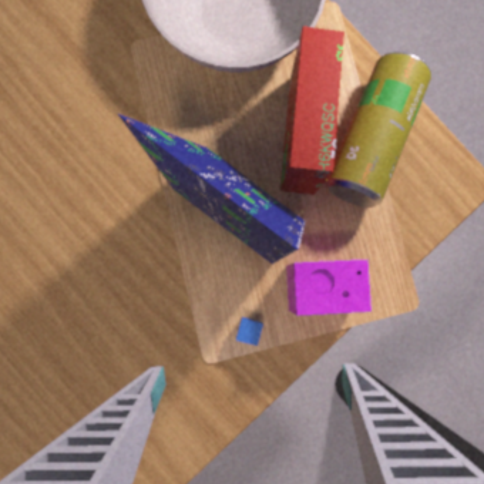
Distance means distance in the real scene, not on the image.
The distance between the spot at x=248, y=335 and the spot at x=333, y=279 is 9cm.
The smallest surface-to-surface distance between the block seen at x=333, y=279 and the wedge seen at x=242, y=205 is 1cm.
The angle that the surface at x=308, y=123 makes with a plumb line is 90 deg.
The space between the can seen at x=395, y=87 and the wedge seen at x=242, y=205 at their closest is 4cm.
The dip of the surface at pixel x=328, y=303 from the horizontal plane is 0 deg.
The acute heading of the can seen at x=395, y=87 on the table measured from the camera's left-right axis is 67 deg.
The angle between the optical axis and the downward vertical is 6 deg.
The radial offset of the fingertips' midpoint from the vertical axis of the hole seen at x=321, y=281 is 7cm.
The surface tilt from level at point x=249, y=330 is 1 deg.
